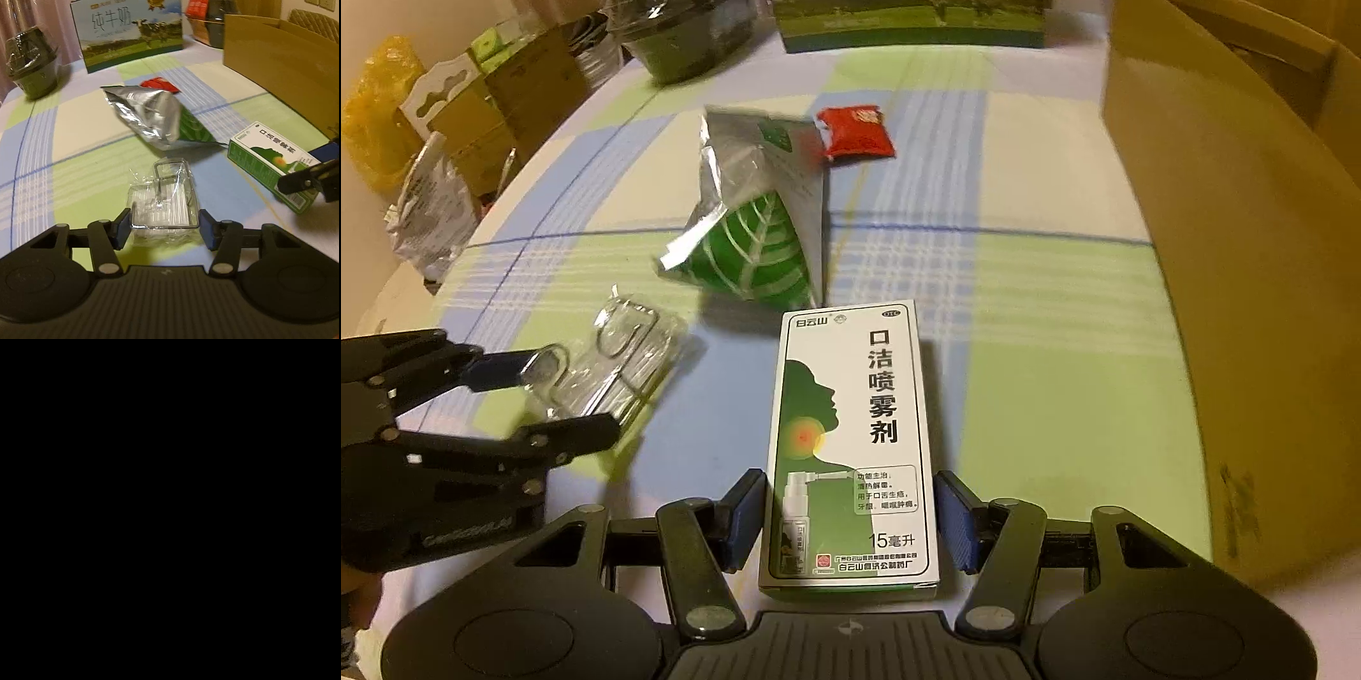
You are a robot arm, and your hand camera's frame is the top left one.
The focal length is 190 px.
| distance camera to pixel <251, 113> (cm) | 28.4 |
| measured depth of the table near <39, 146> (cm) | 26.4 |
| pixel <63, 53> vs pixel <203, 291> closest | pixel <203, 291> |
| pixel <169, 50> depth (cm) | 46.4 |
| distance between the table near <39, 146> and pixel <63, 53> (cm) | 121.2 |
| distance camera to pixel <35, 118> (cm) | 31.7 |
| measured depth of pixel <284, 67> (cm) | 25.7 |
